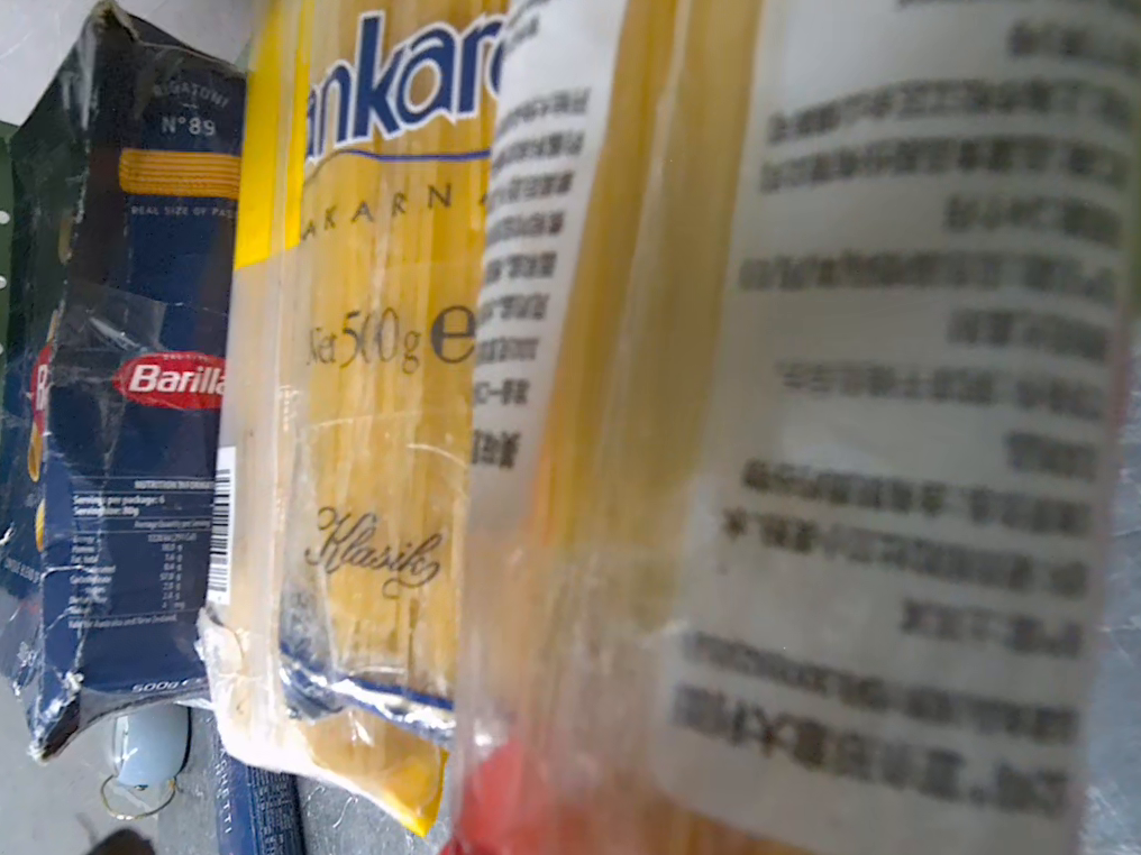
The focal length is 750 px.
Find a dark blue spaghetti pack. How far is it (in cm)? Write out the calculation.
Pixel: (112, 498)
Edge pixels: (92, 720), (139, 21)
Span in pixels = √((139 - 92)² + (720 - 21)²) = 701 px
True span ≈ 19.2 cm
Depth = focal length × true span / span in pixels = 750 × 19.2 / 701 = 20.5 cm
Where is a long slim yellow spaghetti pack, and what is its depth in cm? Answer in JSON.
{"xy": [831, 45], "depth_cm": 6.7}
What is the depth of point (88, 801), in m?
0.800
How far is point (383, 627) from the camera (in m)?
0.135
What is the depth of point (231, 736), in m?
0.198
